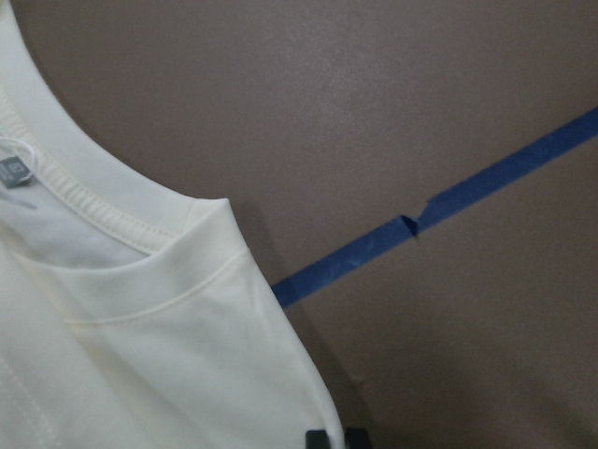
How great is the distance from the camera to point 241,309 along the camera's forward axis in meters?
0.167

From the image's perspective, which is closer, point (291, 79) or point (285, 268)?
point (285, 268)

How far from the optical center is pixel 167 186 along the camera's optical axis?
0.613 ft

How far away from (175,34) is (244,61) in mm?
38

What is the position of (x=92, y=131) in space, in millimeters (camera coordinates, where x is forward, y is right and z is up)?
(198, -95, 42)

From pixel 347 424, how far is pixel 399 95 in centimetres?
13.3

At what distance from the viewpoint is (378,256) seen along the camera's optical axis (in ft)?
0.553

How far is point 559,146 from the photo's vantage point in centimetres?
17.4

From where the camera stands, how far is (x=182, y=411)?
165 millimetres

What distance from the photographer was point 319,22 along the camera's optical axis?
200mm

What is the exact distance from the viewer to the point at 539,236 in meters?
0.165

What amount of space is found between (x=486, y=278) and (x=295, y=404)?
85mm

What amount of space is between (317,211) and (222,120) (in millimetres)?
60

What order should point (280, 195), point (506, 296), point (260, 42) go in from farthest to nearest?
1. point (260, 42)
2. point (280, 195)
3. point (506, 296)

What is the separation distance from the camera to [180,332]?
0.169 meters

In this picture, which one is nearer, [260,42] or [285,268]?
[285,268]

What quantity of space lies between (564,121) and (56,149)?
0.219 metres

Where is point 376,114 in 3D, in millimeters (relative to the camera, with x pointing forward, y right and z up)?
(185, 33, 47)

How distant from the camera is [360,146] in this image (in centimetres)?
18.2

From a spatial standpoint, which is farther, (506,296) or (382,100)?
(382,100)

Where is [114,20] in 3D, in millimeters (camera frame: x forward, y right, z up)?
(212, -91, 100)

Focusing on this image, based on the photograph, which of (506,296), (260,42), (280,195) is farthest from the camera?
(260,42)

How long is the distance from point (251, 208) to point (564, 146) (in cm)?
12.9
